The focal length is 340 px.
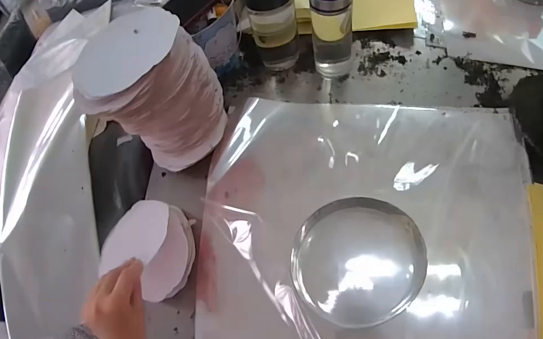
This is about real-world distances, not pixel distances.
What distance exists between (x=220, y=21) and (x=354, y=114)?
0.285 metres

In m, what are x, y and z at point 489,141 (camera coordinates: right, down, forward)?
(0.352, -0.054, 0.481)

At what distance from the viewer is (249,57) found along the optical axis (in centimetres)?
66.2

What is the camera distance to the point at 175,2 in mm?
674

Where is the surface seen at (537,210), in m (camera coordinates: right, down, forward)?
(0.405, 0.059, 0.411)

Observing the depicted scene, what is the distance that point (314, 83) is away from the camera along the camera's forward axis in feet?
1.989

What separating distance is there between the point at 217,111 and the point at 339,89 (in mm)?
216

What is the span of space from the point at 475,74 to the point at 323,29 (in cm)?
30.9

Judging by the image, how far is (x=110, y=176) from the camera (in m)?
0.602

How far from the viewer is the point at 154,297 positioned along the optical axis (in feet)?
1.591

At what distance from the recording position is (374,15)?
0.633m

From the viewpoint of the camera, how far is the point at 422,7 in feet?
2.088

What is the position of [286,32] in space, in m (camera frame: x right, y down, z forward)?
(0.012, -0.225, 0.541)

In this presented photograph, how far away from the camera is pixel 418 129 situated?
0.518 meters

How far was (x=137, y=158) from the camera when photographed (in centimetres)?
62.0
